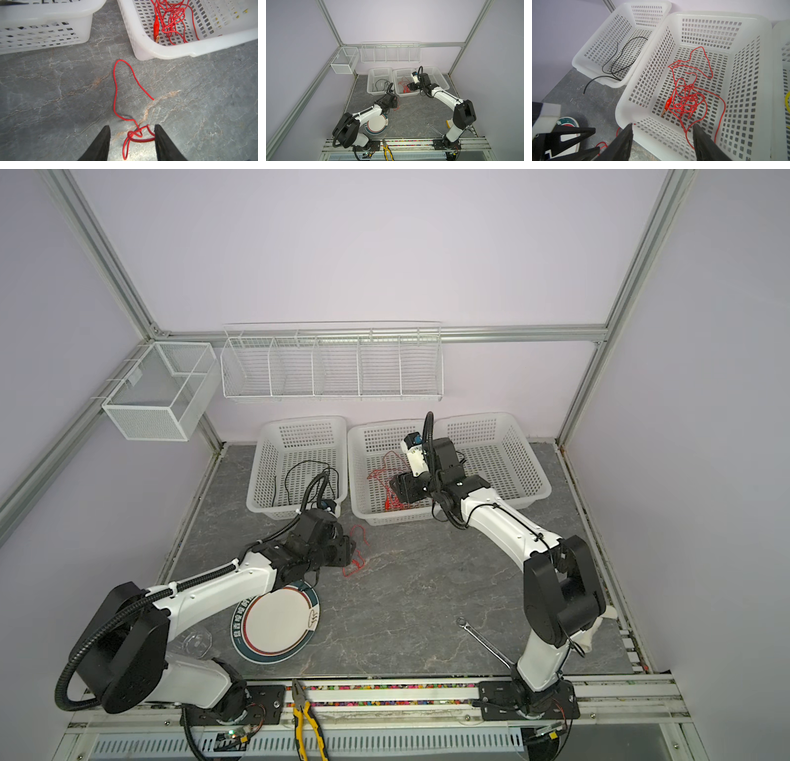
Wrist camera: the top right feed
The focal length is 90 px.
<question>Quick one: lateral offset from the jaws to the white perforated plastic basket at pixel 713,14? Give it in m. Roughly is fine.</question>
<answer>0.15 m to the right.</answer>
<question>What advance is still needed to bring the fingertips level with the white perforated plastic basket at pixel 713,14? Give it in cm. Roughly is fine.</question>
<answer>24 cm.</answer>
